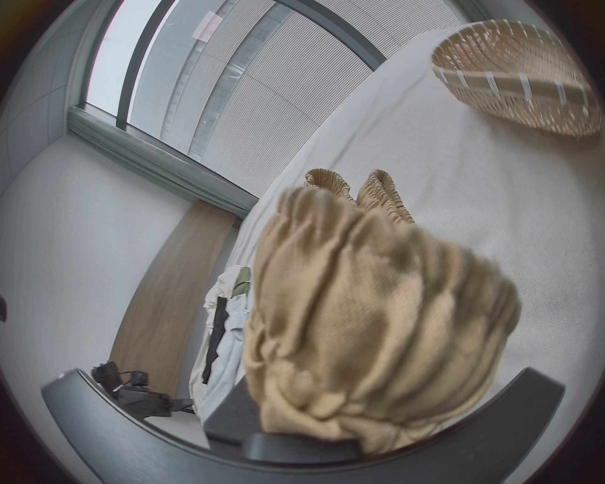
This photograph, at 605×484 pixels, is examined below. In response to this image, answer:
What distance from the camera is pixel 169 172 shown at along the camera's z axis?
1.034 m

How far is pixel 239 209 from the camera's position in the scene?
4.521 feet

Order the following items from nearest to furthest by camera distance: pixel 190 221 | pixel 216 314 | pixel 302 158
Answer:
pixel 216 314
pixel 302 158
pixel 190 221

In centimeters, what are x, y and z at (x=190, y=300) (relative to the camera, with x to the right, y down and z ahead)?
(-67.2, 34.8, 84.3)

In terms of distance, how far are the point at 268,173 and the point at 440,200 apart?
1297mm

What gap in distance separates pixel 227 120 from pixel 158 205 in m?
0.871

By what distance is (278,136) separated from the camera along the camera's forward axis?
104.2 centimetres

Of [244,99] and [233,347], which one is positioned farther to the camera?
[244,99]

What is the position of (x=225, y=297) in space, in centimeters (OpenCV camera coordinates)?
(-29.4, 20.9, 57.8)

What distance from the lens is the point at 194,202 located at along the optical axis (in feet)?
4.192

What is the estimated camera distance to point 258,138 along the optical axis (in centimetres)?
105.4

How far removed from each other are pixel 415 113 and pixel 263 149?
1133mm

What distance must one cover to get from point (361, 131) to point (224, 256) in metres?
1.172

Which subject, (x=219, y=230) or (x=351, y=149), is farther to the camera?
(x=219, y=230)

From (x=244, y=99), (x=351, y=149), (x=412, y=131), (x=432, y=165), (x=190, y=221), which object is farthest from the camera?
(x=190, y=221)

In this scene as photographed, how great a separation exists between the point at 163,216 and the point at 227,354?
1247 mm

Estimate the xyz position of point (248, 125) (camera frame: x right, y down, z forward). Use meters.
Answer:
(-0.379, -0.842, 0.983)

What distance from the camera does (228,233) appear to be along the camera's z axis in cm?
127.7

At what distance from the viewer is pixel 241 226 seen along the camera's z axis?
1.329 meters

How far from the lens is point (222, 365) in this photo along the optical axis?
0.352 m

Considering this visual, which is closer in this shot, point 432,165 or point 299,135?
point 432,165

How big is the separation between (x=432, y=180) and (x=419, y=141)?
89 millimetres

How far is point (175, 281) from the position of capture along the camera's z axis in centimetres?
84.4
